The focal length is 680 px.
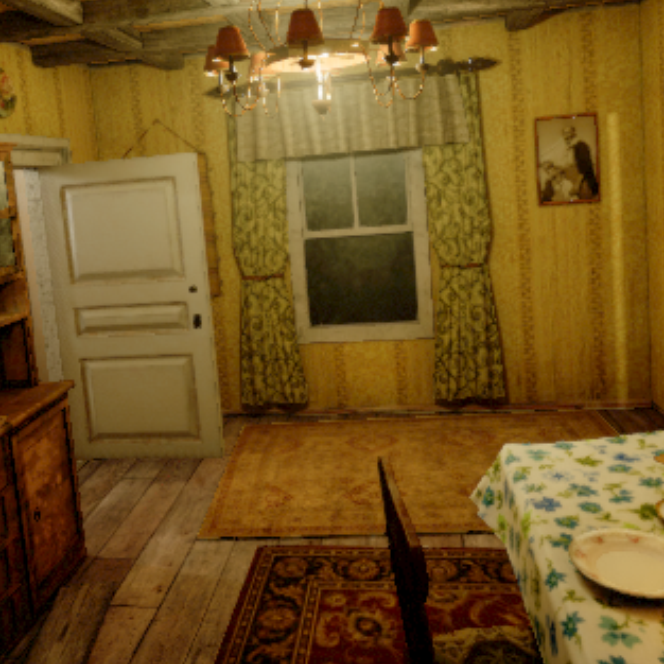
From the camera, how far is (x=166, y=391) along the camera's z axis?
185 inches

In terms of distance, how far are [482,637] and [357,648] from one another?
1040 millimetres

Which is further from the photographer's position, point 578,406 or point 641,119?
point 578,406

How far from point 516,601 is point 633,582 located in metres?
1.51

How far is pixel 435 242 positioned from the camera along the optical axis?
5.05 m

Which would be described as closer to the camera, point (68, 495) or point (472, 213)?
point (68, 495)

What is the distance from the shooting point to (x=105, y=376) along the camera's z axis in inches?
186

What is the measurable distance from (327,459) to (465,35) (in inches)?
124

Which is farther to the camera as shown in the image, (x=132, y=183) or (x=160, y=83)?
(x=160, y=83)

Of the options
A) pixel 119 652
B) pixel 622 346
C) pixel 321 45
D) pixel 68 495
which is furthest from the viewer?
pixel 622 346

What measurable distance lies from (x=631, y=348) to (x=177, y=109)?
3.86 m

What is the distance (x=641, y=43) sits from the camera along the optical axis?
467 centimetres

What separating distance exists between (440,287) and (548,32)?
197cm

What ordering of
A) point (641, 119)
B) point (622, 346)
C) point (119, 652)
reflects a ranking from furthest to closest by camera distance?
point (622, 346) > point (641, 119) > point (119, 652)

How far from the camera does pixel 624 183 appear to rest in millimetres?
4926

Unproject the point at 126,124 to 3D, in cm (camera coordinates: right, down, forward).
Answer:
(-165, -167, 513)

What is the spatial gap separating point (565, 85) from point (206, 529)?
3801mm

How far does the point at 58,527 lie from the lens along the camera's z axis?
342cm

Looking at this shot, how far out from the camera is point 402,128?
15.7 ft

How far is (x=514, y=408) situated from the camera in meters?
5.41

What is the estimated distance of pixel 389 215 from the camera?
17.1 feet

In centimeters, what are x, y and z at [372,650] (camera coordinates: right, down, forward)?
(15, 125, 294)

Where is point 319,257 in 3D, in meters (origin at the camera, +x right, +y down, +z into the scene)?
(-0.12, -0.61, 5.35)
